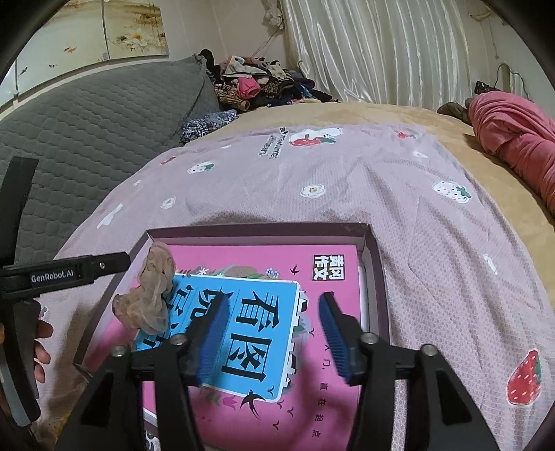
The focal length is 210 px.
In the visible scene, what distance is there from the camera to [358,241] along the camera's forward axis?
0.216 m

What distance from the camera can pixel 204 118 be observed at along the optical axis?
101.2 centimetres

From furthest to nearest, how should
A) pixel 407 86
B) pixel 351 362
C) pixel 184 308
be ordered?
pixel 407 86, pixel 184 308, pixel 351 362

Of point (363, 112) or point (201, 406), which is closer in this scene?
point (201, 406)

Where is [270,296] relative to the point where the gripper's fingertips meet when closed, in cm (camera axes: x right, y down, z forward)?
(-0.7, 1.5, 7.0)

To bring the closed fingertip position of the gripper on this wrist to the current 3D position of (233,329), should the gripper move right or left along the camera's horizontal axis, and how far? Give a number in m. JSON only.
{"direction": "left", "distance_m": 0.039}

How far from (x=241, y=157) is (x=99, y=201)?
1.849 feet

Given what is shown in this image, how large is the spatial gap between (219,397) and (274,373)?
0.051 m

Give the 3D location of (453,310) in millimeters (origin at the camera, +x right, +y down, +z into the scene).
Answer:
(164, 63, 138)

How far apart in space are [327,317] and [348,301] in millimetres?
88

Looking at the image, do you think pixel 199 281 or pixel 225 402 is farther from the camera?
pixel 199 281

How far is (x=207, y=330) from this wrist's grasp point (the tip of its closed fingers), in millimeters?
55

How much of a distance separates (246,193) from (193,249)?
124 millimetres

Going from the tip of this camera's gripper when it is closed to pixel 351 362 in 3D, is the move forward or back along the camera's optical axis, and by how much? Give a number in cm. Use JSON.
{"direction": "back", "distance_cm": 6.5}

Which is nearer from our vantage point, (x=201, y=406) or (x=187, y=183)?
(x=201, y=406)

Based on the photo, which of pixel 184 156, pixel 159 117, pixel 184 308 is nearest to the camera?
pixel 184 308

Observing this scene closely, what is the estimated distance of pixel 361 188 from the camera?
0.283 metres

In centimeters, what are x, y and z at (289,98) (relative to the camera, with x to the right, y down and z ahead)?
(10.2, -110.7, 136.3)

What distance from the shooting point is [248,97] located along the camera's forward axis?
1.254 metres

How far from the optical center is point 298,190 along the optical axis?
0.311 meters

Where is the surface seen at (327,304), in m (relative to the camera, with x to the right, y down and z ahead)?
(0.026, 0.032, 0.103)

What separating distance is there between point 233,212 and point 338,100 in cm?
193.7

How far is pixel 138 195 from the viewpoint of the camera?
1.485 feet

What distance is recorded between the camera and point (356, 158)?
1.197 ft

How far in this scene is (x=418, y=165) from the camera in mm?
320

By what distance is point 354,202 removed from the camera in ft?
0.871

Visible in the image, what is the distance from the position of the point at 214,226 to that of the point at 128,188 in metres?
0.467
